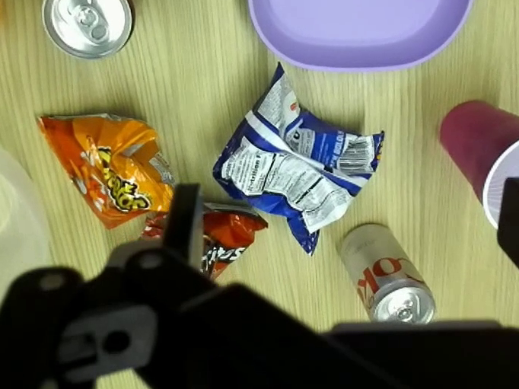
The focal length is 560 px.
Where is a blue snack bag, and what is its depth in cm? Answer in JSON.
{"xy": [294, 167], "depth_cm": 46.5}
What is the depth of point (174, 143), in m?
0.496
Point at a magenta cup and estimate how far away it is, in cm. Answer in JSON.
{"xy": [501, 145], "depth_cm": 41.3}
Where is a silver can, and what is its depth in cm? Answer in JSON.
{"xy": [91, 1], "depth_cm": 34.2}
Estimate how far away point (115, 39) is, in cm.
35.3
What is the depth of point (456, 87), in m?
0.505
